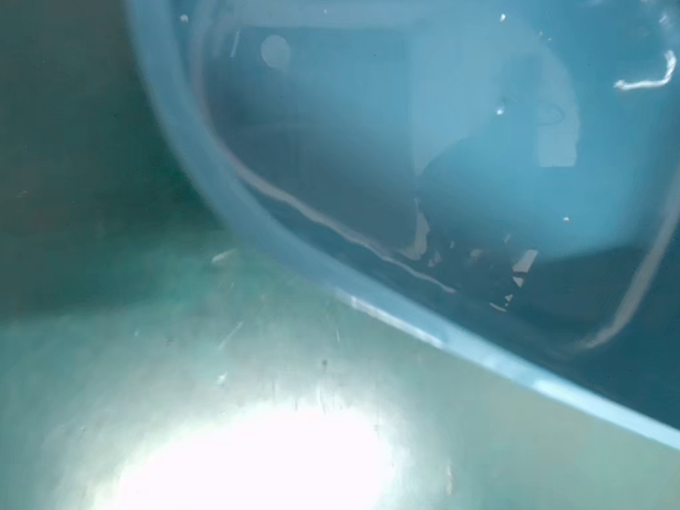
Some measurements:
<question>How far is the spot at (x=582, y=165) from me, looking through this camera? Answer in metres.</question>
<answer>about 0.20 m</answer>
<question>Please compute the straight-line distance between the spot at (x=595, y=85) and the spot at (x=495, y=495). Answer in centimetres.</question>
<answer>about 17 cm</answer>
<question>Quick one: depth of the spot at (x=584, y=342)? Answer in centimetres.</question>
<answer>about 21 cm</answer>
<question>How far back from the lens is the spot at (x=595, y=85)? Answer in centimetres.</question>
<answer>about 19 cm</answer>
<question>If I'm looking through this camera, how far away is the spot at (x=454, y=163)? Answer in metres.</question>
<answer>about 0.17 m</answer>
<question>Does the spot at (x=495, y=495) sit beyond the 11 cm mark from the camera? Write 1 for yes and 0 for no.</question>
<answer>1</answer>
